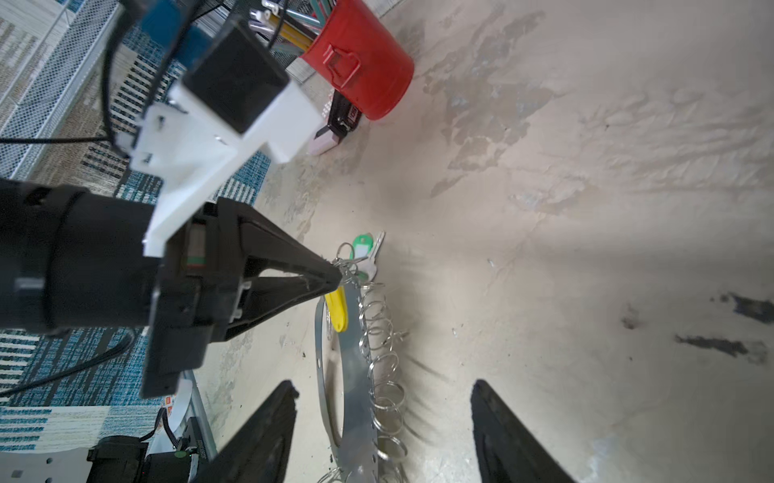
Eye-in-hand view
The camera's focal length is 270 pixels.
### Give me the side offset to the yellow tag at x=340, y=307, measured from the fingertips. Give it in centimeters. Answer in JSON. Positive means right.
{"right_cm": -3.5}

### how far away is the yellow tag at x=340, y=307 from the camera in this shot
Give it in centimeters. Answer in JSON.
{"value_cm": 23.9}

